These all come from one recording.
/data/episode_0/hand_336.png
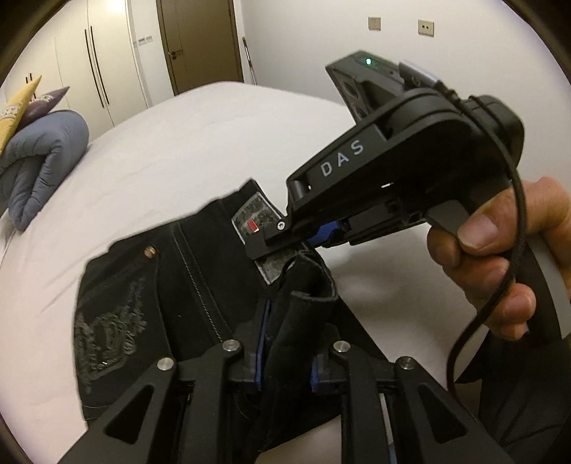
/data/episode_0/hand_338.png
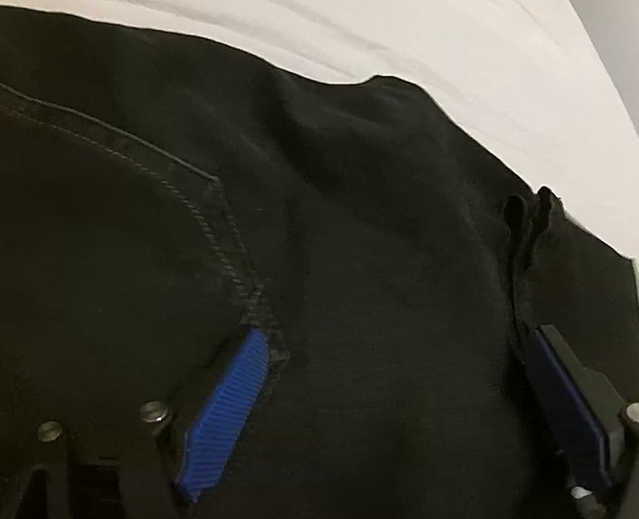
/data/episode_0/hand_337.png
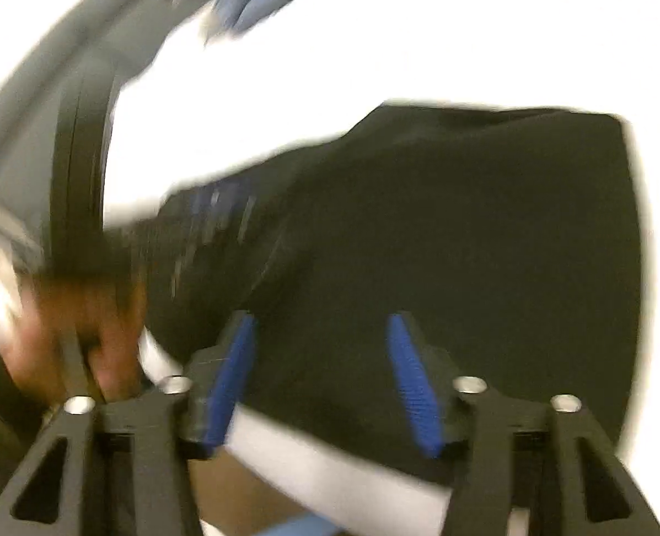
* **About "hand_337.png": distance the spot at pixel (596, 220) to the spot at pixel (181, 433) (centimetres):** 22.2
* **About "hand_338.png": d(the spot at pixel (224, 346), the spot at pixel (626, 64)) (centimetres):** 207.2
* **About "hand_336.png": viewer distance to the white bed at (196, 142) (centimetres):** 48.2
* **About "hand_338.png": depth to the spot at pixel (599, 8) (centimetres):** 148.4
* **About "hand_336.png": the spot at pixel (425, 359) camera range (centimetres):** 14.8
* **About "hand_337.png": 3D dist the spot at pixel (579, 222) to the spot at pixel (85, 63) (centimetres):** 204.2
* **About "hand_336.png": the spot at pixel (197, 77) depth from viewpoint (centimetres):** 217.5
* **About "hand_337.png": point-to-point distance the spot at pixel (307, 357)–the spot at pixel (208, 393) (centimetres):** 16.5
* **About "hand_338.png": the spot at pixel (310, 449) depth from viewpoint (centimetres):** 13.3
